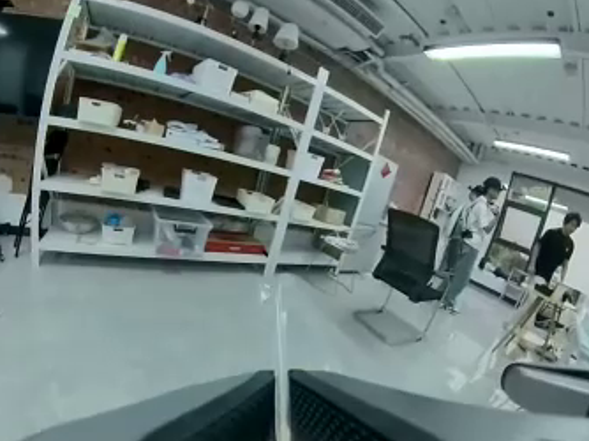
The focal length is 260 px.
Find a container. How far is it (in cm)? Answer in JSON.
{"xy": [182, 231], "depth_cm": 189.0}
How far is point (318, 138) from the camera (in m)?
2.40
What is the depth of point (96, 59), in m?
1.30
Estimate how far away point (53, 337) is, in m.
1.05
